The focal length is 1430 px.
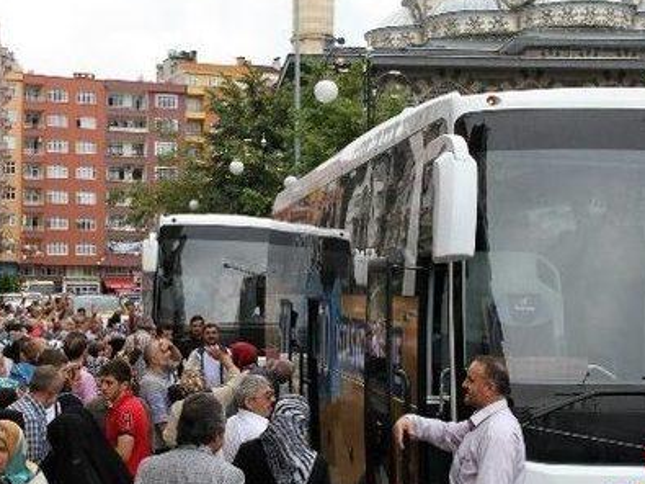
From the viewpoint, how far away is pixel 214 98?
47098 millimetres

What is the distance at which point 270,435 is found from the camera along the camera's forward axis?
6771 millimetres

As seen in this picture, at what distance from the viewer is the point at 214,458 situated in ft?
21.1

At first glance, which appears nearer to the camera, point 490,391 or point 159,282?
point 490,391

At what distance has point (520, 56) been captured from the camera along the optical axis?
237 ft

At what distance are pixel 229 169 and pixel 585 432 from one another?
38736mm

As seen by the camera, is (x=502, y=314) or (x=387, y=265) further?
(x=387, y=265)

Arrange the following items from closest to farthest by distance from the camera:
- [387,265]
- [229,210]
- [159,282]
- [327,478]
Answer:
[327,478] → [387,265] → [159,282] → [229,210]

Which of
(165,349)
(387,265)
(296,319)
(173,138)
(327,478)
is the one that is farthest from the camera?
(173,138)

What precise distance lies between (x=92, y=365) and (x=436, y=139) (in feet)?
28.9

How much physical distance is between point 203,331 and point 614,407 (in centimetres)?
928

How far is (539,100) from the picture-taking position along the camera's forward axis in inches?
309

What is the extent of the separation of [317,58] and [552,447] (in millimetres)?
49089

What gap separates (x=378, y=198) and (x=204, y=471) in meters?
4.35

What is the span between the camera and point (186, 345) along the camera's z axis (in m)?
20.7

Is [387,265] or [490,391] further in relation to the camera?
[387,265]

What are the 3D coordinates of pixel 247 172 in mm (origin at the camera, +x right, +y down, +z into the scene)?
(-2354, -2174, 44935)

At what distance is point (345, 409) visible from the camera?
38.5 ft

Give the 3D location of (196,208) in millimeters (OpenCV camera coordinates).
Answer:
(-4250, -1131, 48415)

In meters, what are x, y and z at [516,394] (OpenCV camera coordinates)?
(0.98, 0.77, 7.21)

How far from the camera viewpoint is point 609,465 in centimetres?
704

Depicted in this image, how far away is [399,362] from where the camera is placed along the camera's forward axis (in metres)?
8.78

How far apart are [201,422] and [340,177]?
681 centimetres
